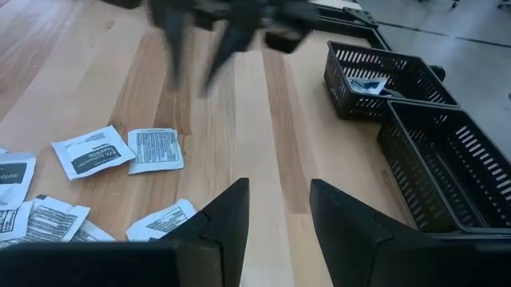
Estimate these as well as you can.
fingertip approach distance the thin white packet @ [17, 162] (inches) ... 3.8
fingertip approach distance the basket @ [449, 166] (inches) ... 7.6
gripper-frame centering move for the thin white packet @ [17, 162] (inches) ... 8.2 left, then 1.3 down
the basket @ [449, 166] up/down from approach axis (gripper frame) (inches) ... 3.2 down
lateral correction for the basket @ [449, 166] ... right
